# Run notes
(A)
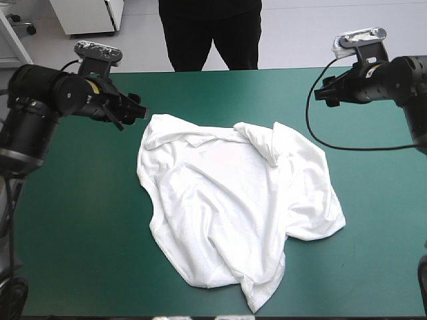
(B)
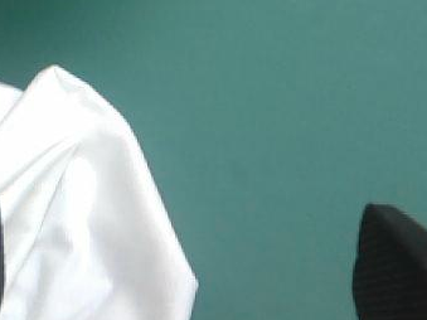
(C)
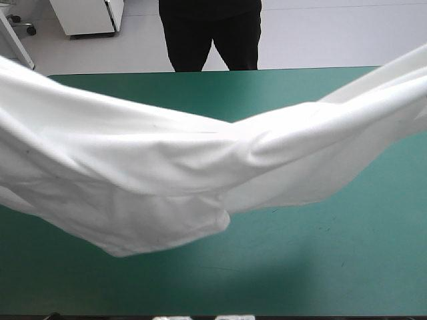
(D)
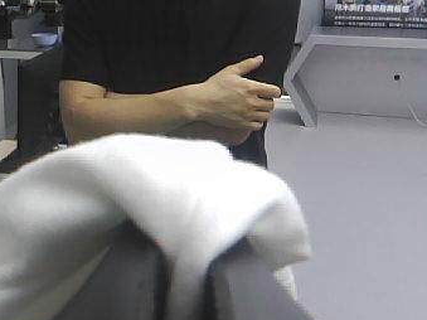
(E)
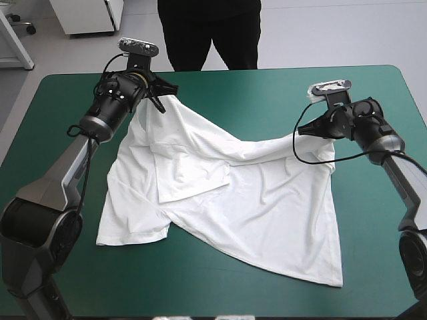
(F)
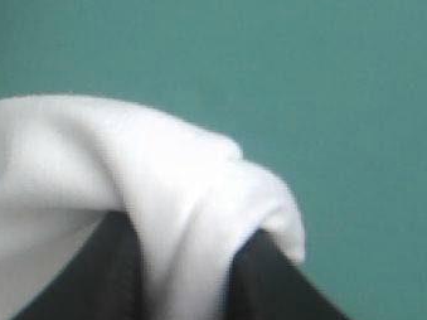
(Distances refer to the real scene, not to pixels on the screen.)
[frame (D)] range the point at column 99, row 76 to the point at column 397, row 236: 237 centimetres
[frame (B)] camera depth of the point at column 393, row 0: 45 centimetres
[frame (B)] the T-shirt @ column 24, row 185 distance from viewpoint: 37 centimetres
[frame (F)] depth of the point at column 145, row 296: 11 centimetres
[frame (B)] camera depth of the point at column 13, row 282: 37 centimetres
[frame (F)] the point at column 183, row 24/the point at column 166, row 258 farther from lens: the point at column 183, row 24
